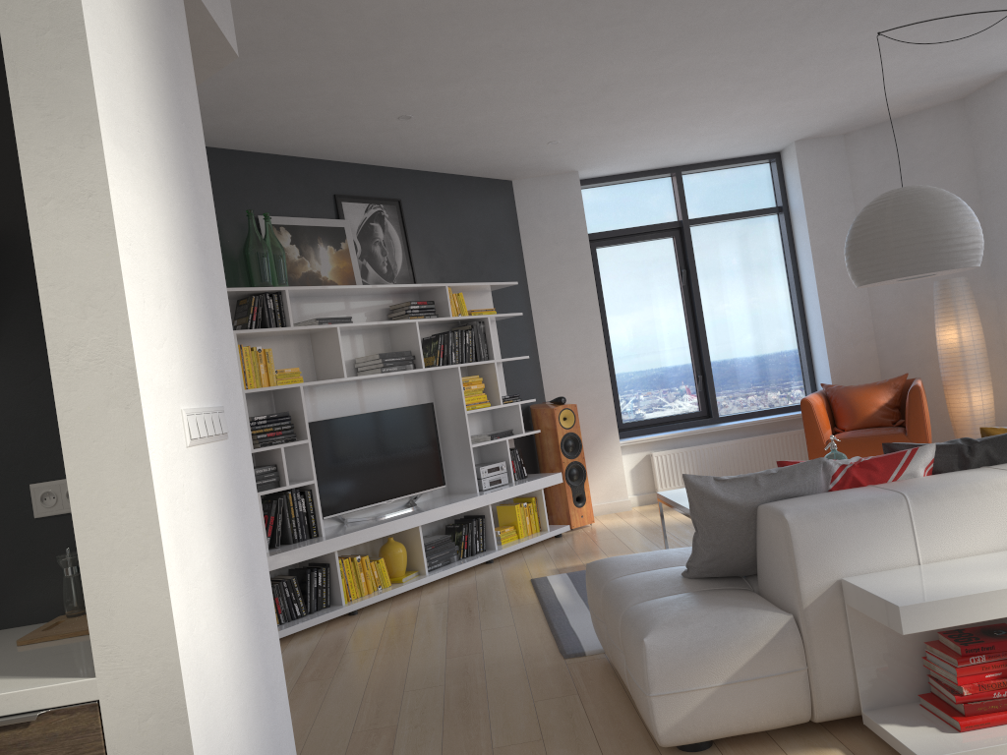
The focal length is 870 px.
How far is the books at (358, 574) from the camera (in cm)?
549.0
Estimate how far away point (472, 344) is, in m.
6.679
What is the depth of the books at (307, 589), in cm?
528.7
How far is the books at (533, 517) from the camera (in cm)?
683.5
